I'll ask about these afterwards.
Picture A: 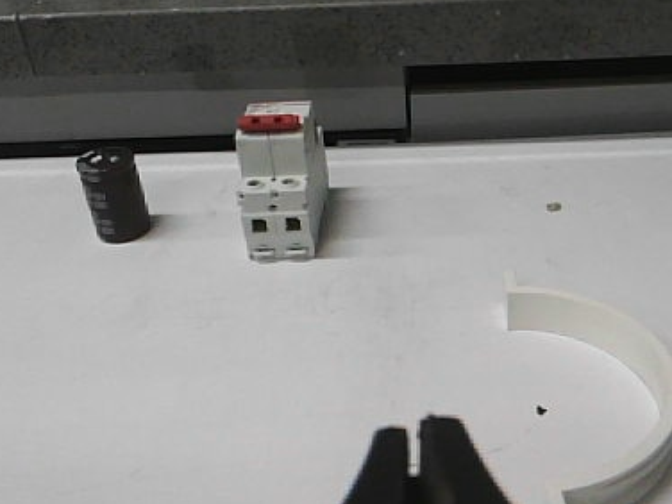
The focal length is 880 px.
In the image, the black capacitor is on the left.
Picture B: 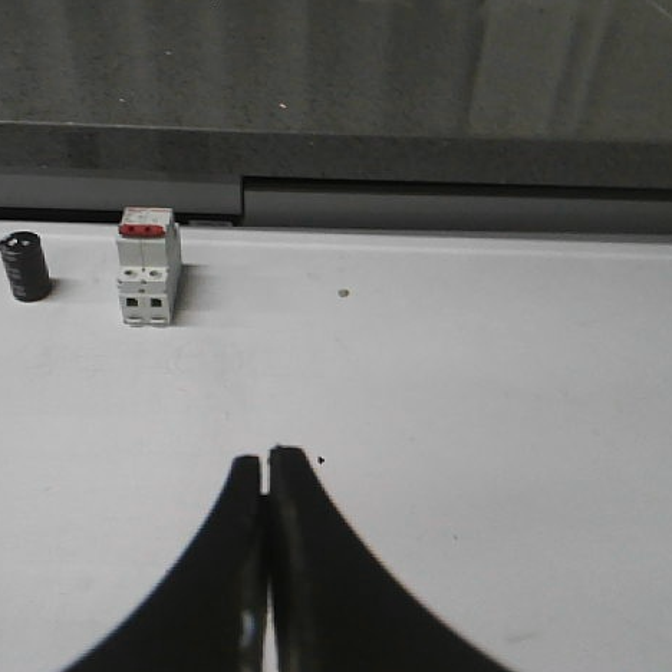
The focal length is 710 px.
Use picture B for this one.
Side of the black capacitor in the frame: left.
